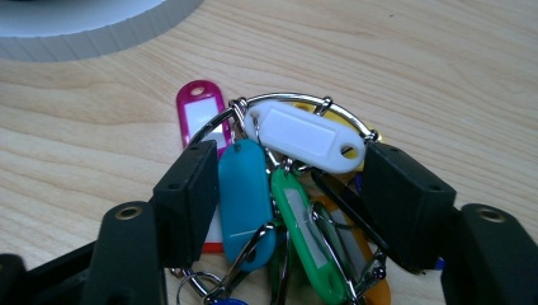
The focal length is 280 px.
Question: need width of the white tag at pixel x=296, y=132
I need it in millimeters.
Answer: 18mm

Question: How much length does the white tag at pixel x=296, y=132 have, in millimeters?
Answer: 44mm

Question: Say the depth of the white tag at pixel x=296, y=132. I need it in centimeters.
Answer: 10.4cm

